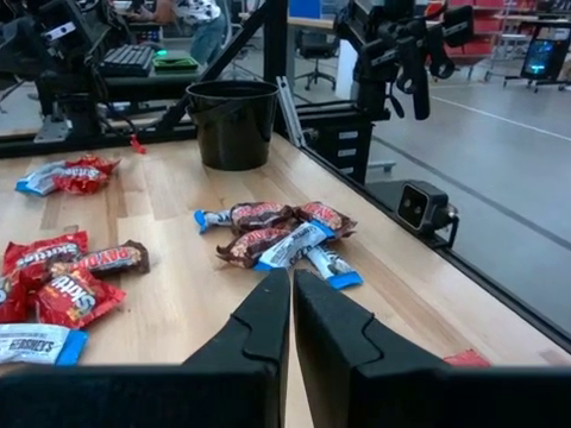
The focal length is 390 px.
1. Distance, point x=225, y=218 to point x=76, y=228?
[1] 0.082 metres
[2] 0.039 metres
[3] 0.175 metres
[4] 0.018 metres
3
2. What distance is point x=225, y=218 from the camera at?
[1] 0.441 metres
[2] 0.241 metres
[3] 0.131 metres
1
3. Distance of point x=519, y=50 from the lens?
[1] 5.147 metres
[2] 8.695 metres
1
4. Point x=336, y=126 is how far from the camera?
[1] 0.857 metres
[2] 4.407 metres
[3] 1.479 metres
[4] 2.553 metres
1
5. Of point x=263, y=238 and point x=447, y=328, is the latter farther from the camera?
[1] No
[2] Yes
1
6. Distance of point x=76, y=228 from the lens?
[1] 0.198 metres
[2] 0.944 metres
[3] 0.432 metres
[4] 2.060 metres
3
7. If I'm looking through this camera, how far away is point x=313, y=73?
[1] 10.276 metres
[2] 4.766 metres
2
